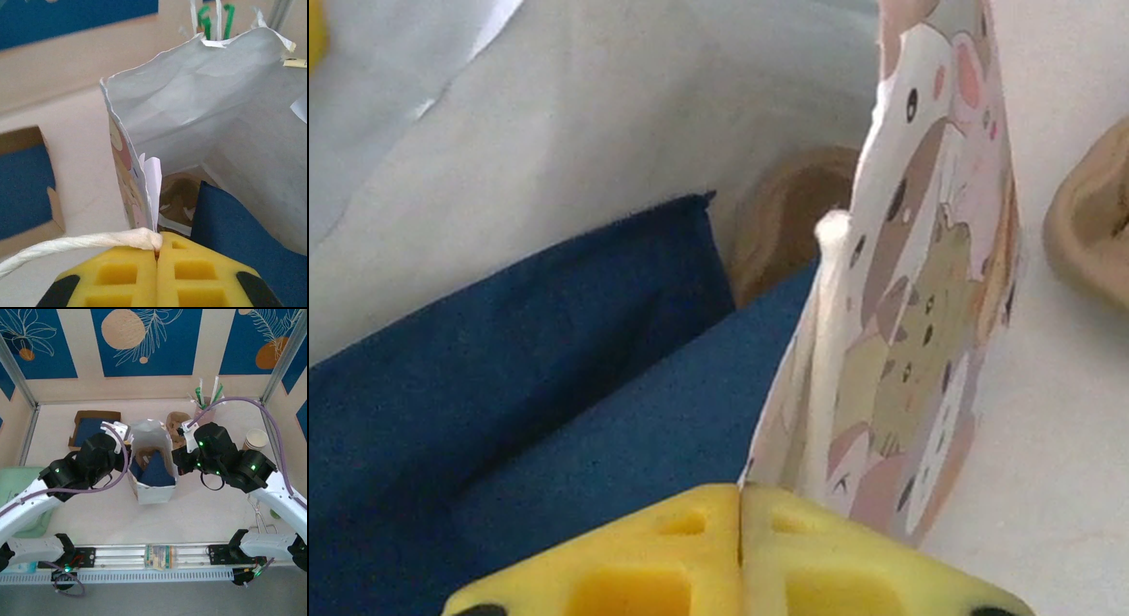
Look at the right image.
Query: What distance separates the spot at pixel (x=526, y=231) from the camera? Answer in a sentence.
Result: The spot at pixel (x=526, y=231) is at a depth of 8.4 inches.
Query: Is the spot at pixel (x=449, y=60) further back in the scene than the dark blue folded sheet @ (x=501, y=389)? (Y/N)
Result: N
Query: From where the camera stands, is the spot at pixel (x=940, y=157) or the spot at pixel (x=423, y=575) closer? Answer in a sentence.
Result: Checking the spot at pixel (x=940, y=157) against the spot at pixel (x=423, y=575), the one with less depth is the spot at pixel (x=940, y=157).
